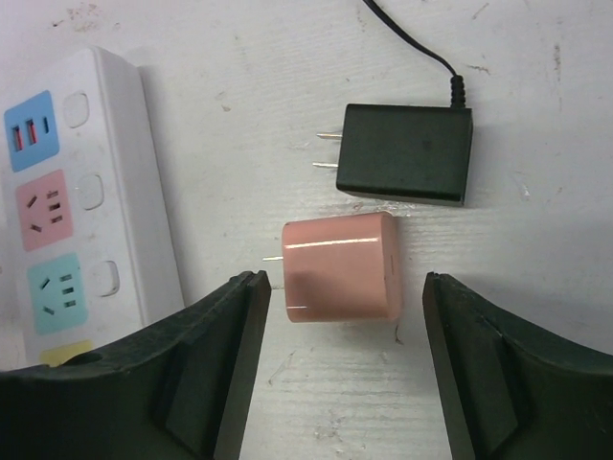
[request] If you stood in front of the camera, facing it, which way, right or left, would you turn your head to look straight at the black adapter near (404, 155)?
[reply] Left
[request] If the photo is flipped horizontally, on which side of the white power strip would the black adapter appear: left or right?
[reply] Left
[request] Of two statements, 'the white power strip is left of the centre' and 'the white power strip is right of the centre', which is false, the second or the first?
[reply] The second
